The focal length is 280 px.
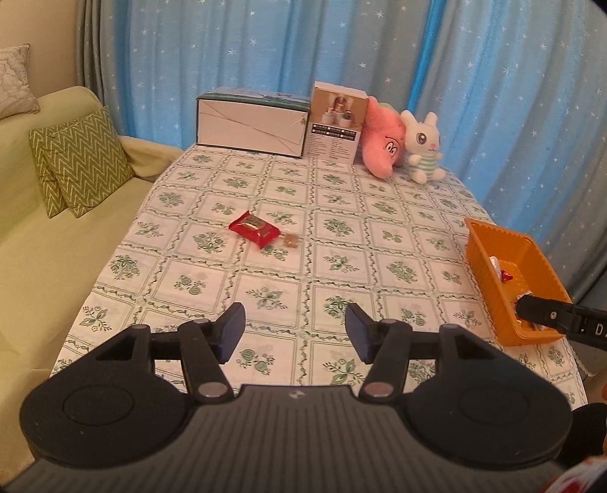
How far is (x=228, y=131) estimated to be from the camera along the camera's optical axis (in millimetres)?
638

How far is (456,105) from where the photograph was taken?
0.72 meters

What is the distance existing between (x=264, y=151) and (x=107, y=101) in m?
1.05

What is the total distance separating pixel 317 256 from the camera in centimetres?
42.5

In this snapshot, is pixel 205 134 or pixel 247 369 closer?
pixel 247 369

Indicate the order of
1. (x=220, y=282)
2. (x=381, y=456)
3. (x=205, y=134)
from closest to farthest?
(x=381, y=456), (x=220, y=282), (x=205, y=134)

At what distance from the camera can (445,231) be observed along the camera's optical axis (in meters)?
0.53

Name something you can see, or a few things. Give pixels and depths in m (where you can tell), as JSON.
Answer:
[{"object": "zigzag-patterned cushion", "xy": [80, 159], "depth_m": 0.841}, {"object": "pale green sofa", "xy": [45, 242]}, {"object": "bench", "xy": [341, 242], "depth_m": 0.457}, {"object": "white rabbit", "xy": [423, 148], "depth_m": 0.632}]

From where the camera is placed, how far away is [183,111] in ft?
3.49

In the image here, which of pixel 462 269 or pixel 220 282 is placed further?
pixel 462 269

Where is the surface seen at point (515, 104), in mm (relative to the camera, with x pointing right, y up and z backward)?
(749, 465, -669)

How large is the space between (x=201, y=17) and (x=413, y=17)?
750mm

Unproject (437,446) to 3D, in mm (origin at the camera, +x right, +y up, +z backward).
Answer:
(28, -40, -39)

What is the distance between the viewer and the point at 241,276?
372 millimetres

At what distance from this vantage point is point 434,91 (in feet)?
2.34

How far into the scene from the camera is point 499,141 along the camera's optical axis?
2.529 ft

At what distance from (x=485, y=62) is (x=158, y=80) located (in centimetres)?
127.2

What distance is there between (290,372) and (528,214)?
116.0 centimetres
